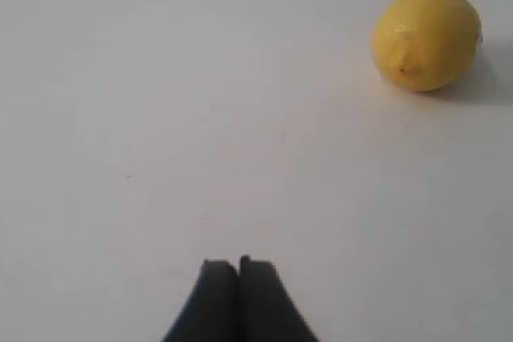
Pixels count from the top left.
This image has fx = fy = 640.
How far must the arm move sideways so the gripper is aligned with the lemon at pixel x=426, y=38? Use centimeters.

Right by 10.3 cm

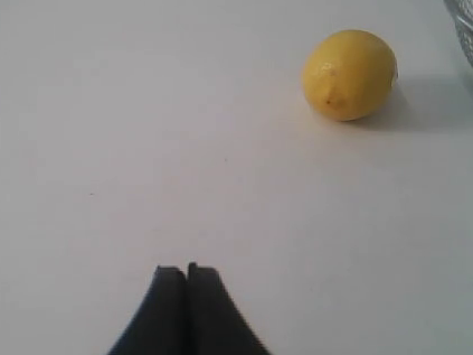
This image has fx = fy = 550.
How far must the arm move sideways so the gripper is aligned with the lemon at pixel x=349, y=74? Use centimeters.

Right by 10.2 cm

